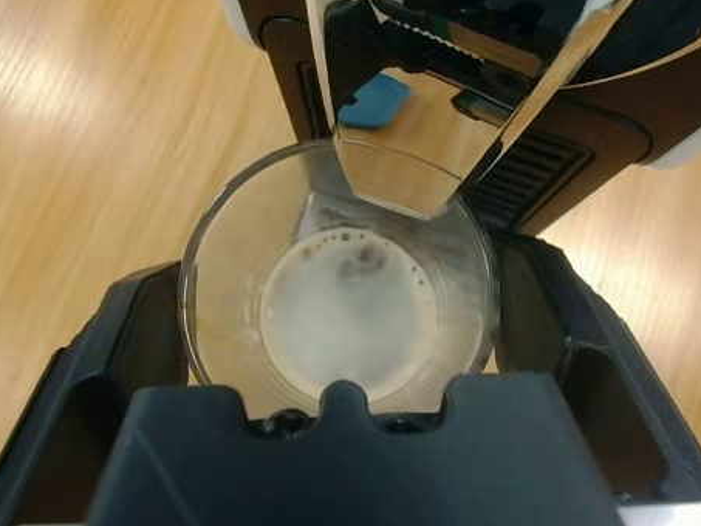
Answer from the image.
The surface at (536, 153) is how far from the camera? Reply in plain English.
=> The camera sees the surface at (536, 153) at a depth of 0.11m.
How far does the camera sit from the surface at (203, 509)? Reply in plain English.
=> The range from the camera to the surface at (203, 509) is 0.05m.
What's the camera depth reading for the surface at (30, 240)? Reply in plain English.
=> Measured from the camera, the surface at (30, 240) is 0.22m away.
Which one's nearer, the surface at (687, 56) or the surface at (497, 299)? Reply in plain English.
=> Of the surface at (687, 56) and the surface at (497, 299), the lower depth value goes to the surface at (687, 56).
Find the depth of the surface at (650, 395). Reply in plain English.
=> The depth at the surface at (650, 395) is 0.07m.
